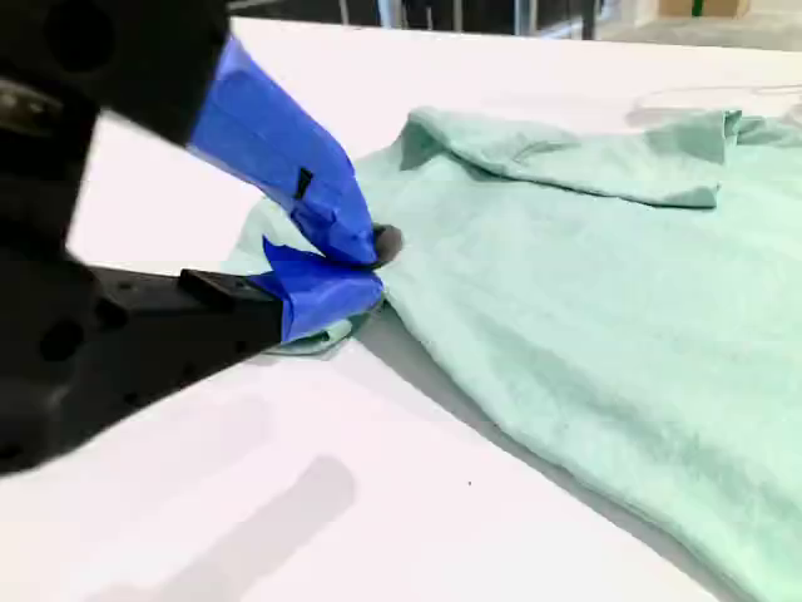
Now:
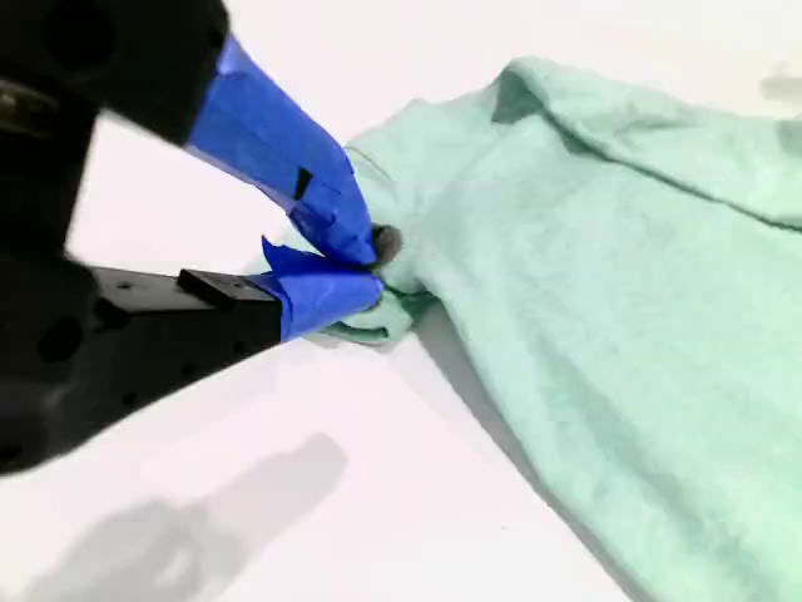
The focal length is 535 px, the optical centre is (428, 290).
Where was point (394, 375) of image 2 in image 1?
[341, 374]
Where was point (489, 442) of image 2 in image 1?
[446, 410]
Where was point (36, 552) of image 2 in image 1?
out of view
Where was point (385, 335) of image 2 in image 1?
[328, 342]
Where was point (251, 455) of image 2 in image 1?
[197, 471]
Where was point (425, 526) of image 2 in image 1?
[393, 495]
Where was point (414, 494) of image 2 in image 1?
[377, 470]
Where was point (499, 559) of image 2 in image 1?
[474, 508]
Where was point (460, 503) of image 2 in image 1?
[426, 467]
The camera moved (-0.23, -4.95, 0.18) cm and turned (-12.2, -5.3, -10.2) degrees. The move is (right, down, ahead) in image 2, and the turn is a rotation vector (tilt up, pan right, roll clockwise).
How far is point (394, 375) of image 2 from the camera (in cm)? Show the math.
In image 1: (341, 374)
Lens distortion: too large to triangulate
Depth: about 20.5 cm
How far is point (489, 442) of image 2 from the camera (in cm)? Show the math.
In image 1: (446, 410)
Lens distortion: too large to triangulate
Depth: about 18.4 cm
